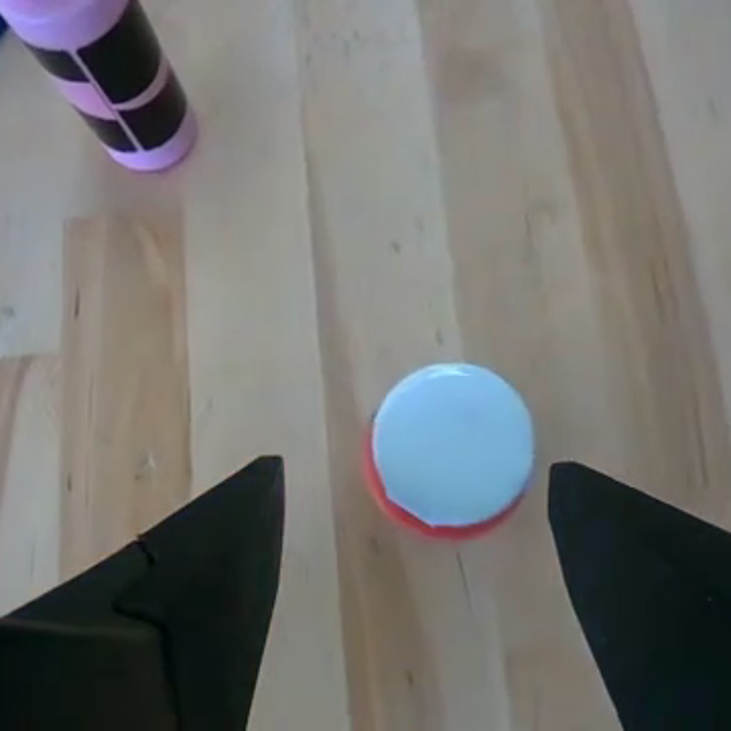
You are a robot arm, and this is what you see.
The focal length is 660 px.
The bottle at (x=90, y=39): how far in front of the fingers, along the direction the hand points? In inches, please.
4 in
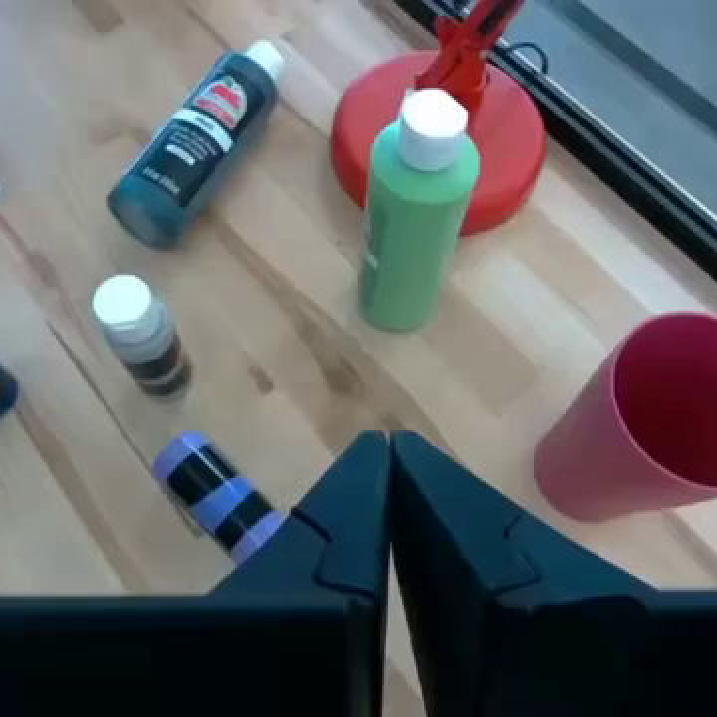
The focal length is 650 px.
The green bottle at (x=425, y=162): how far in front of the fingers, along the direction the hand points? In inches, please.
7 in
